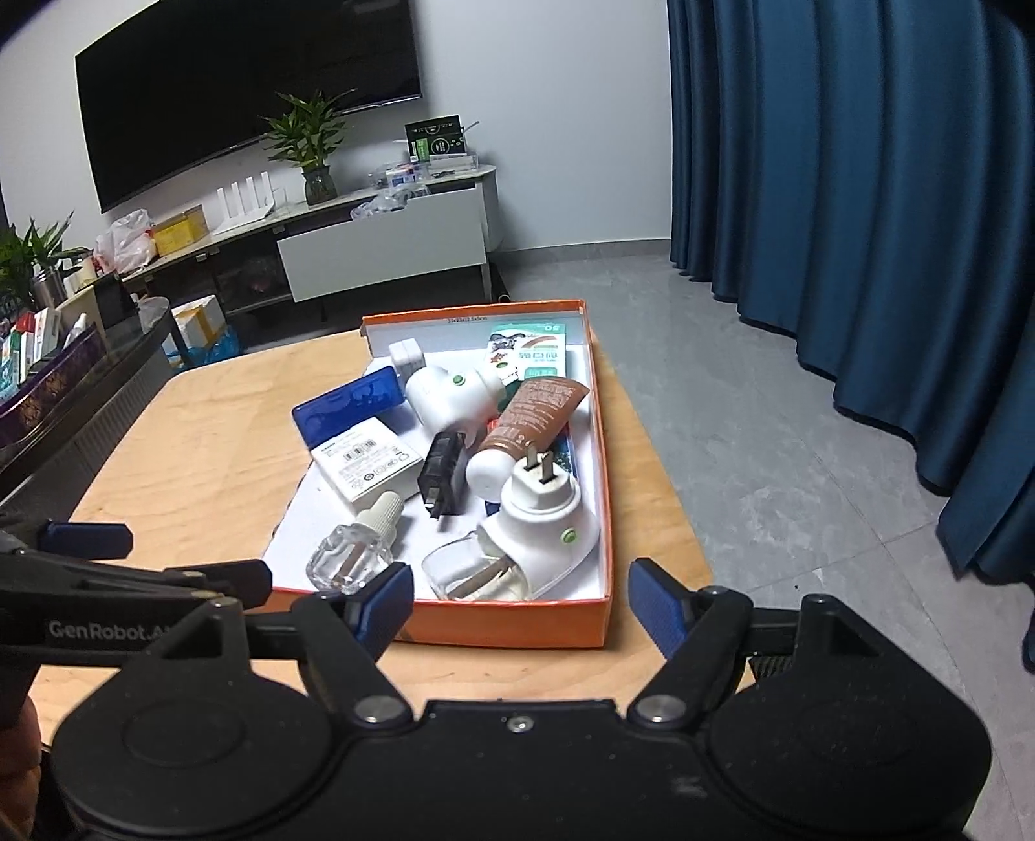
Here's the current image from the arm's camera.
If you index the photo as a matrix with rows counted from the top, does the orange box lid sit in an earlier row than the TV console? no
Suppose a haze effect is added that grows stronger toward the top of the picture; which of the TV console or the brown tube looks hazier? the TV console
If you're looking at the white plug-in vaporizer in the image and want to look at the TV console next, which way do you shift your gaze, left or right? left
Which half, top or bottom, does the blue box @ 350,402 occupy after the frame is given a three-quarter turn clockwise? bottom
